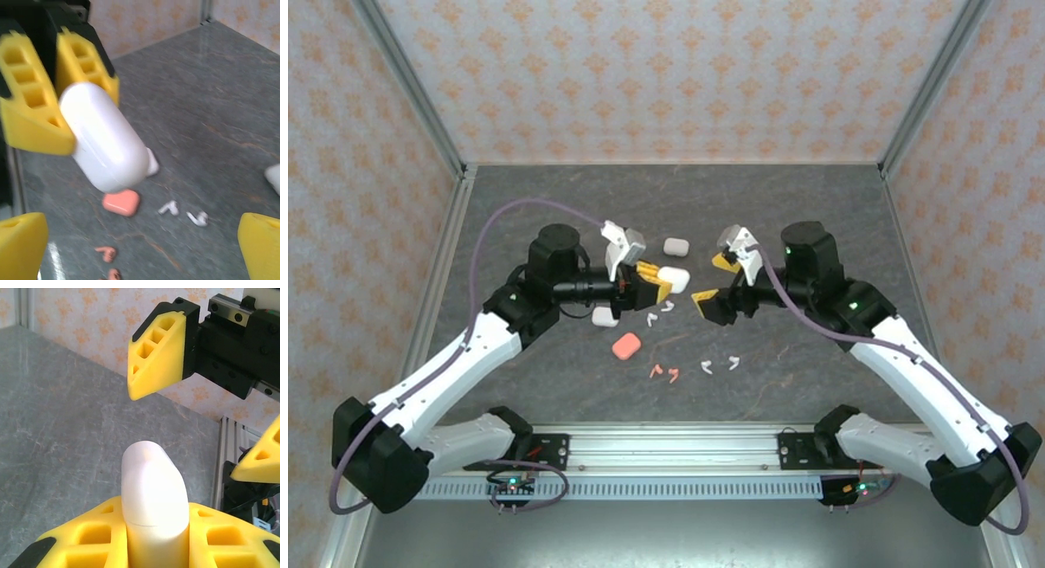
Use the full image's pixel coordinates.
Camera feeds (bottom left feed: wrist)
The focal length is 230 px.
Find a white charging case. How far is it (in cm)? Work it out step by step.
Pixel: (149, 486)
Edge pixels: (122, 504), (188, 504)
Apparent span = 188 − 122 = 66 px
Real span ≈ 2.0 cm
Depth = focal length × real span ÷ apparent span = 230 × 2.0 ÷ 66 = 7.0 cm
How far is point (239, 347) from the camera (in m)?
0.162
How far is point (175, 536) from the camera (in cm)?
6.6
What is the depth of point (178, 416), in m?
0.662
